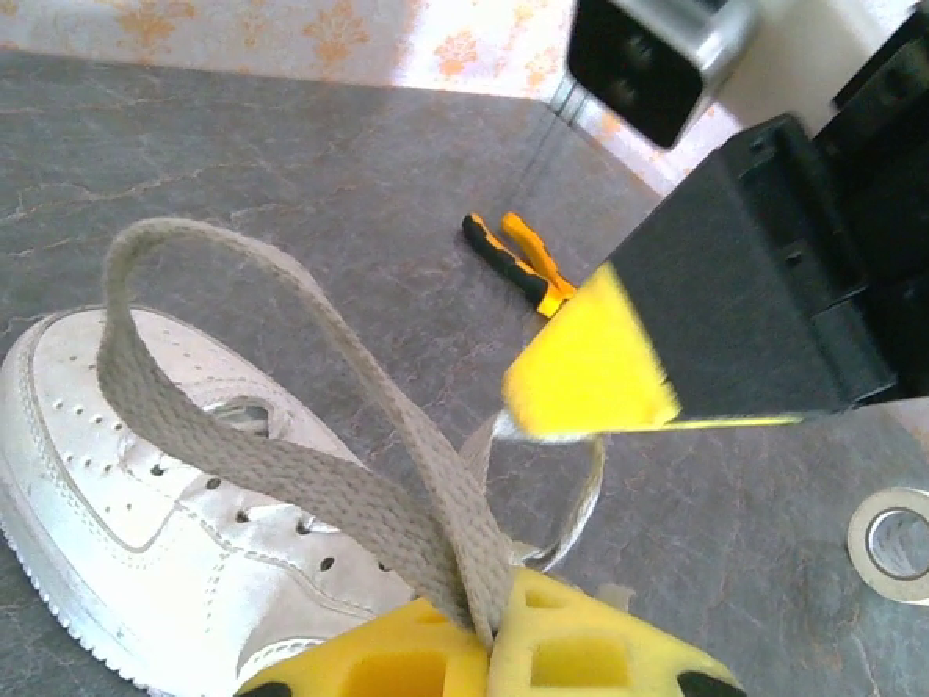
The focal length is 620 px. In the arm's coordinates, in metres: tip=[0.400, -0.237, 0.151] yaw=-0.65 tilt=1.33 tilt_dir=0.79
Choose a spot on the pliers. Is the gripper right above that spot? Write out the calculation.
Pliers: pixel (538, 278)
Spot straight below the gripper: below the image
Gap right in the image ≈ 0.085 m
Gap up in the image ≈ 0.307 m
Image right, in the arm's axes = (cos(yaw), sin(yaw)) = (cos(-0.65), sin(-0.65)) = (0.796, -0.605)
Image up, in the arm's axes = (-sin(yaw), cos(yaw)) = (0.605, 0.796)
Move = gap right · image right + gap up · image up = 0.085 · (0.796, -0.605) + 0.307 · (0.605, 0.796) = (0.253, 0.193) m
Target = tip + move = (0.400, -0.237) + (0.253, 0.193) = (0.653, -0.044) m
Length of the move = √(0.253² + 0.193²) = 0.318 m
Lined up (within 0.02 m)? 0.318 ≥ 0.02, so no
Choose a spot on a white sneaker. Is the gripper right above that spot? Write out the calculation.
White sneaker: pixel (193, 580)
Spot straight below the gripper: below the image
Gap right in the image ≈ -0.045 m
Gap up in the image ≈ 0.031 m
Image right, in the arm's axes = (cos(yaw), sin(yaw)) = (cos(-0.65), sin(-0.65)) = (0.796, -0.605)
Image up, in the arm's axes = (-sin(yaw), cos(yaw)) = (0.605, 0.796)
Move = gap right · image right + gap up · image up = -0.045 · (0.796, -0.605) + 0.031 · (0.605, 0.796) = (-0.017, 0.052) m
Target = tip + move = (0.400, -0.237) + (-0.017, 0.052) = (0.383, -0.185) m
Length of the move = √((-0.017)² + 0.052²) = 0.055 m
Lined up (within 0.02 m)? 0.055 ≥ 0.02, so no
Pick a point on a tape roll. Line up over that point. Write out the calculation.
Tape roll: pixel (925, 548)
Spot straight below the gripper: below the image
Gap right in the image ≈ 0.329 m
Gap up in the image ≈ 0.159 m
Image right, in the arm's axes = (cos(yaw), sin(yaw)) = (cos(-0.65), sin(-0.65)) = (0.796, -0.605)
Image up, in the arm's axes = (-sin(yaw), cos(yaw)) = (0.605, 0.796)
Move = gap right · image right + gap up · image up = 0.329 · (0.796, -0.605) + 0.159 · (0.605, 0.796) = (0.358, -0.072) m
Target = tip + move = (0.400, -0.237) + (0.358, -0.072) = (0.758, -0.309) m
Length of the move = √(0.358² + (-0.072)²) = 0.365 m
Lined up to begin with (within 0.02 m)? 0.365 ≥ 0.02, so no
